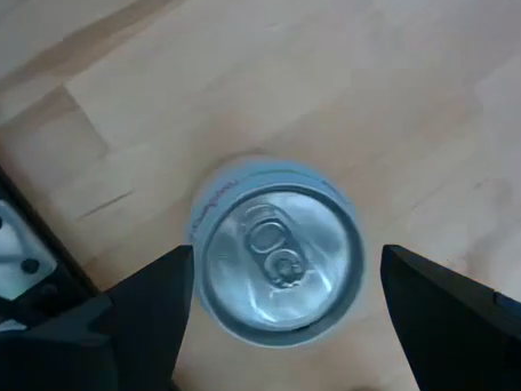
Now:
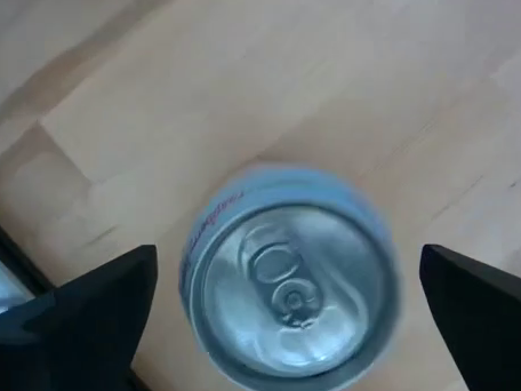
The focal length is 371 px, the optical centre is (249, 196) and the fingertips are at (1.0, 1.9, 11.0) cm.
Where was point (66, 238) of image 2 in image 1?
[78, 199]
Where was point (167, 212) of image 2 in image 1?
[175, 185]
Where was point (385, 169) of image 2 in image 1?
[368, 166]
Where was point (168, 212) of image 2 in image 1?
[176, 186]
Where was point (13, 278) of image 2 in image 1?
[28, 232]
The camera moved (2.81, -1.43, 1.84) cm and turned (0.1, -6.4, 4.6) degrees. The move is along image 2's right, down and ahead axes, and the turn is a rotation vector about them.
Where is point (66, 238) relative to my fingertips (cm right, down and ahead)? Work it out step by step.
Same point in image 1: (78, 199)
Lens distortion: small
With the camera's turn undone = (78, 199) rotated by (-0.1, 6.4, -4.6) degrees = (127, 211)
Parallax in x = 127 − 66 = 61 px
Pixels from centre = 127 − 249 = -122 px
Depth = (focal length × move right − pixels from centre × move ahead) ÷ parallax = (371 × 2.81 − (-122) × 1.84) ÷ 61 = (1042.51 − (-224.48)) ÷ 61 = 1266.99 ÷ 61 = 20.8 cm
Right of the camera = (x − centre x) × depth ÷ focal length = (66 − 249) × 20.8 ÷ 371 = -10.3 cm
Down from the camera = (y − centre y) × depth ÷ focal length = (238 − 196) × 20.8 ÷ 371 = 2.4 cm
From the fingertips = (right, down, depth) − fingertips = (-10.3, 2.4, 20.8) − (1.0, 1.9, 11.0) = (-11.3, 0.5, 9.8) cm
If I closed now, would that point be between the fingertips? no
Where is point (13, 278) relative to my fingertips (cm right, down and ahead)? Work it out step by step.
Same point in image 1: (28, 232)
Lens distortion: small
With the camera's turn undone = (28, 232) rotated by (-0.1, 6.4, -4.6) degrees = (84, 246)
Parallax in x = 84 − 13 = 71 px
Pixels from centre = 84 − 249 = -165 px
Depth = (focal length × move right − pixels from centre × move ahead) ÷ parallax = (371 × 2.81 − (-165) × 1.84) ÷ 71 = (1042.51 − (-303.6)) ÷ 71 = 1346.11 ÷ 71 = 19.0 cm
Right of the camera ≈ -12.3 cm
Down from the camera ≈ 4.2 cm
From the fingertips = (right, down, depth) − fingertips = (-12.3, 4.2, 19.0) − (1.0, 1.9, 11.0) = (-13.3, 2.3, 8.0) cm
If I closed now, would that point be between the fingertips? no
